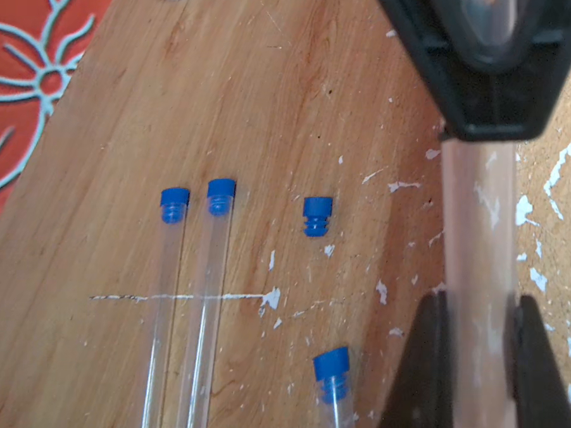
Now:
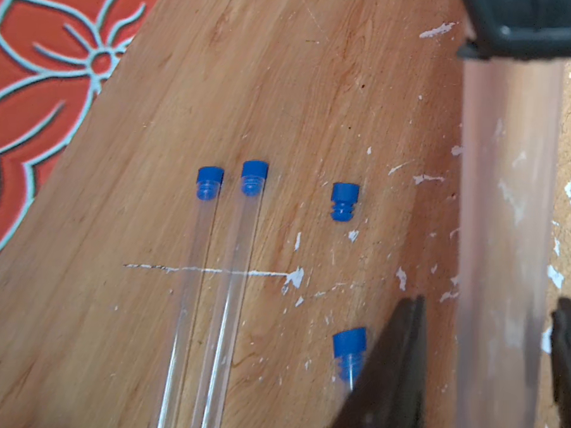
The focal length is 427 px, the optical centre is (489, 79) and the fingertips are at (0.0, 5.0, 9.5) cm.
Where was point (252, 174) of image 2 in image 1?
[219, 193]
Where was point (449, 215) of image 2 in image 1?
[427, 223]
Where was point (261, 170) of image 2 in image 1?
[228, 188]
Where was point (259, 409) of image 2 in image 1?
out of view
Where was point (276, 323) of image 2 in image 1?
[255, 347]
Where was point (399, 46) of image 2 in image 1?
[365, 47]
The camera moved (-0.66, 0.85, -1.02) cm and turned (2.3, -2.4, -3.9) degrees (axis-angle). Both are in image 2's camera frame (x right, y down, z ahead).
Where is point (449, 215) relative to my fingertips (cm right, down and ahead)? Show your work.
Same point in image 1: (427, 223)
Lens distortion: small
With the camera's turn undone = (427, 223) rotated by (-2.3, 2.4, 3.9) degrees = (434, 237)
Shift in y = 237 − 215 = 22 px
Pixels from centre = 237 − 79 = 158 px
Depth = (focal length × move down − pixels from centre × move ahead) / shift = (427 × 0.85 − 158 × (-1.02)) / 22 = (362.95 − (-161.16)) / 22 = 524.11 / 22 = 23.8 cm
Right of the camera ≈ -2.2 cm
Down from the camera ≈ 7.1 cm
From the fingertips = (right, down, depth) − fingertips = (-2.2, 7.1, 23.8) − (0.0, 5.0, 9.5) = (-2.2, 2.1, 14.3) cm
Is that point where the fingertips would close? no
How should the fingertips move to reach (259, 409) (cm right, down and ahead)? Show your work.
Same point in image 1: out of view, so can't triangulate
Estimated depth ≈ 23.1 cm
Right of the camera ≈ -12.6 cm
Down from the camera ≈ 16.8 cm
From the fingertips = (right, down, depth) − fingertips = (-12.6, 16.8, 23.1) − (0.0, 5.0, 9.5) = (-12.6, 11.8, 13.6) cm
Is that point where the fingertips would close? no
